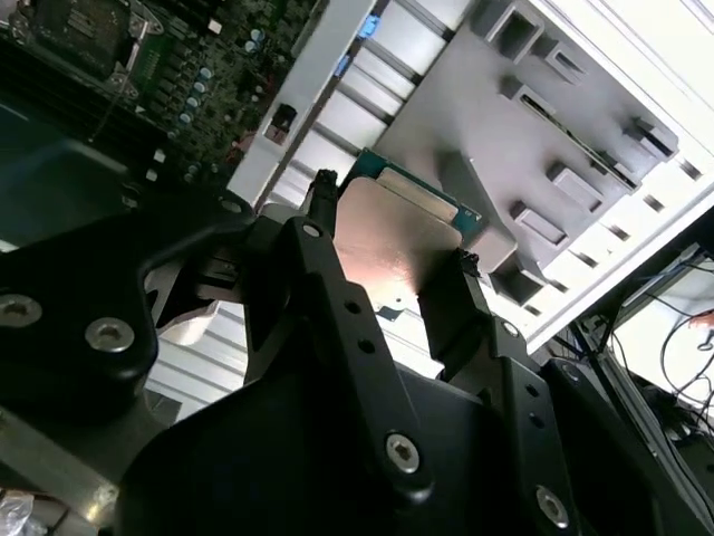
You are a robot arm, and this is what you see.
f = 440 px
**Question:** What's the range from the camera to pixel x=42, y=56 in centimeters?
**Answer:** 33.4

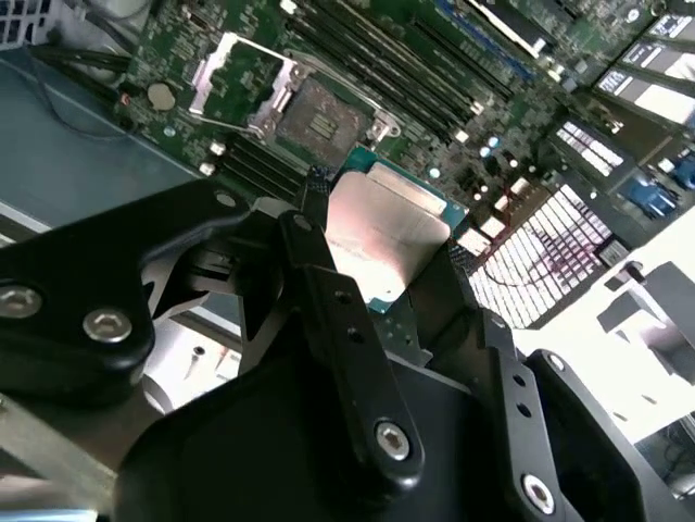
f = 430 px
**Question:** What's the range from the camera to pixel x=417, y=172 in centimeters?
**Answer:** 34.8

